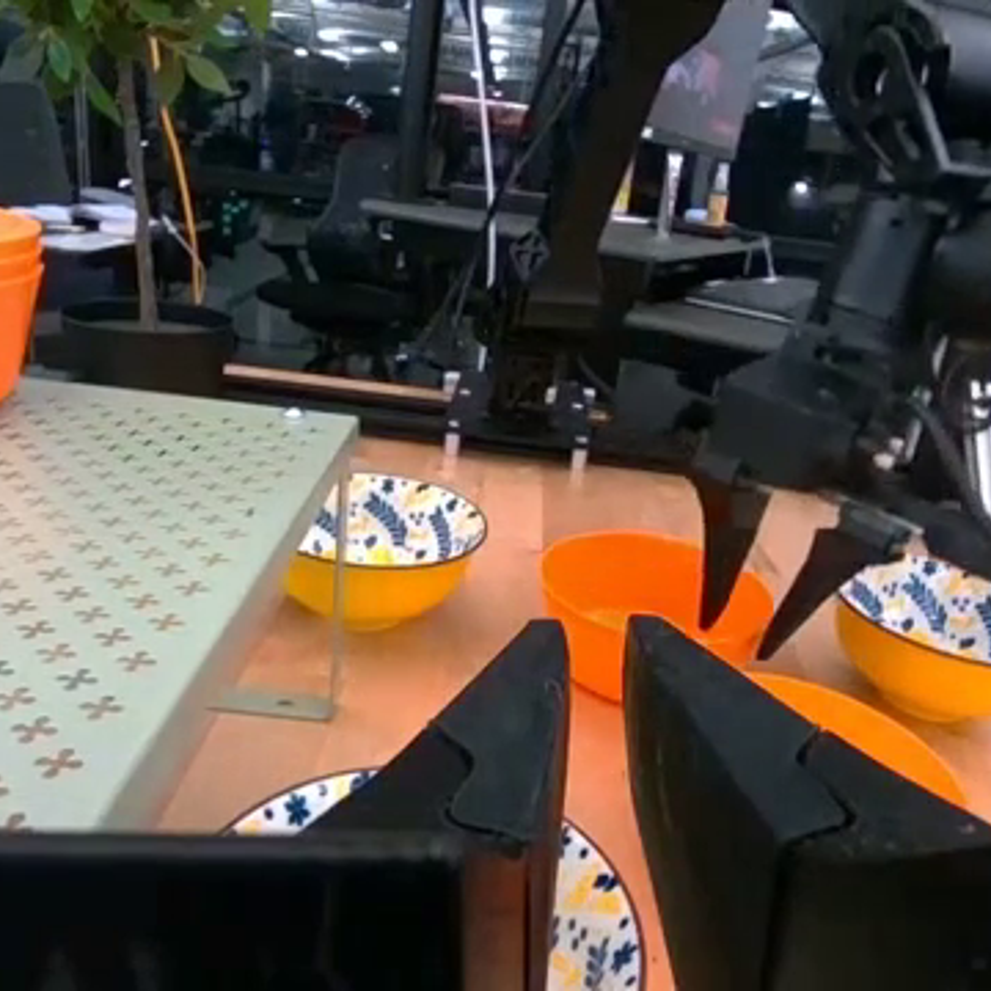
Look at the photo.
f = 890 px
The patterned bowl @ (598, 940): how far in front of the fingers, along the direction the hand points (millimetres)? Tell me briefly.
85 millimetres from the fingertips.
